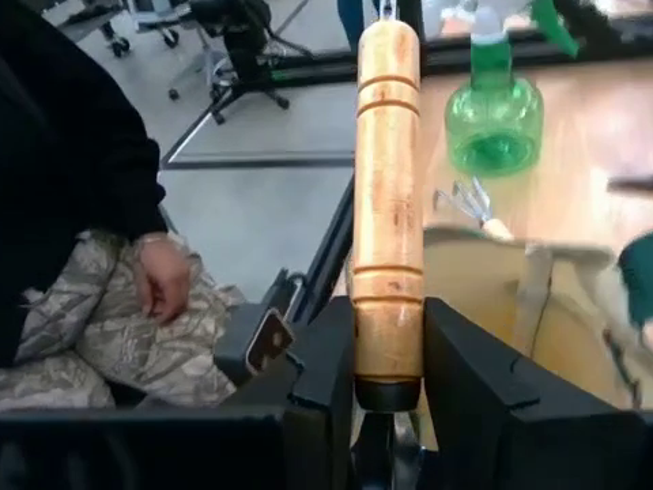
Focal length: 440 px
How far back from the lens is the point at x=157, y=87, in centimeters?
About 327.8 centimeters from the camera.

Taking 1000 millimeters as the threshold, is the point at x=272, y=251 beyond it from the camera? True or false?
True.

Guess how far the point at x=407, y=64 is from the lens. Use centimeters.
Roughly 12.0 centimeters.

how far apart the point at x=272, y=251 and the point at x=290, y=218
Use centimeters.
roughly 17.7 centimeters

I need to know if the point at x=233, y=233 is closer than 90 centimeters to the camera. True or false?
False.

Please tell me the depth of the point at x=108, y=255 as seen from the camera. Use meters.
About 0.572 meters.

